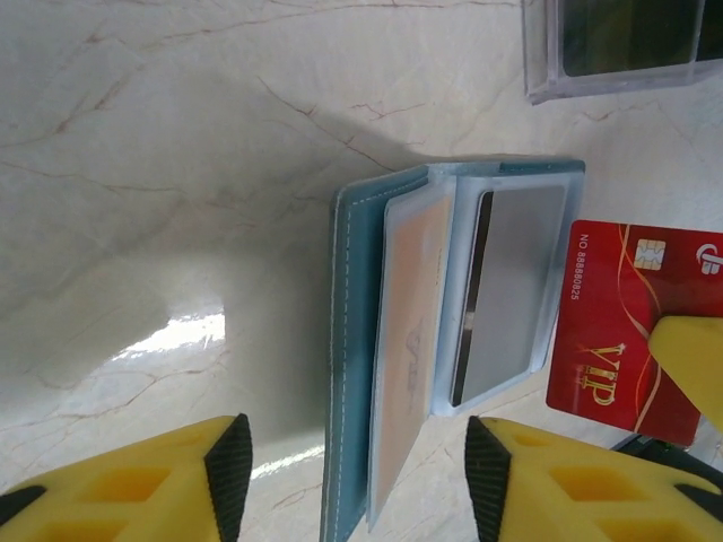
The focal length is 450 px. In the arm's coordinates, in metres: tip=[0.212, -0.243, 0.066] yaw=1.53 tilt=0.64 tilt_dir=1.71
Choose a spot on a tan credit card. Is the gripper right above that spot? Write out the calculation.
Tan credit card: at (418, 237)
Where the gripper would land: (324, 408)
Error right in the image ~ 0.035 m
Error up in the image ~ 0.034 m
Image right, in the arm's axes = (cos(yaw), sin(yaw)) = (cos(1.53), sin(1.53)) = (0.041, 0.999)
Image up, in the arm's axes = (-sin(yaw), cos(yaw)) = (-0.999, 0.041)
Move = error right * image right + error up * image up = 0.035 * (0.041, 0.999) + 0.034 * (-0.999, 0.041) = (-0.033, 0.036) m
Goal = tip + move = (0.212, -0.243) + (-0.033, 0.036) = (0.179, -0.207) m
Distance to move = sqrt((-0.033)**2 + 0.036**2) = 0.049 m
Lined up (within 0.02 m)? 0.049 >= 0.02, so no
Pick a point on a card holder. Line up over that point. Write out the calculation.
Card holder: at (357, 299)
Where the gripper would land: (324, 408)
Error right in the image ~ 0.009 m
Error up in the image ~ 0.026 m
Image right, in the arm's axes = (cos(yaw), sin(yaw)) = (cos(1.53), sin(1.53)) = (0.041, 0.999)
Image up, in the arm's axes = (-sin(yaw), cos(yaw)) = (-0.999, 0.041)
Move = error right * image right + error up * image up = 0.009 * (0.041, 0.999) + 0.026 * (-0.999, 0.041) = (-0.026, 0.010) m
Goal = tip + move = (0.212, -0.243) + (-0.026, 0.010) = (0.186, -0.233) m
Distance to move = sqrt((-0.026)**2 + 0.010**2) = 0.028 m
Already lined up (within 0.02 m)? 0.028 >= 0.02, so no
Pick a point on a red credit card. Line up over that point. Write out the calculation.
Red credit card: at (630, 276)
Where the gripper would land: (324, 408)
Error right in the image ~ 0.129 m
Error up in the image ~ 0.007 m
Image right, in the arm's axes = (cos(yaw), sin(yaw)) = (cos(1.53), sin(1.53)) = (0.041, 0.999)
Image up, in the arm's axes = (-sin(yaw), cos(yaw)) = (-0.999, 0.041)
Move = error right * image right + error up * image up = 0.129 * (0.041, 0.999) + 0.007 * (-0.999, 0.041) = (-0.002, 0.129) m
Goal = tip + move = (0.212, -0.243) + (-0.002, 0.129) = (0.210, -0.114) m
Distance to move = sqrt((-0.002)**2 + 0.129**2) = 0.129 m
Already lined up (within 0.02 m)? 0.129 >= 0.02, so no
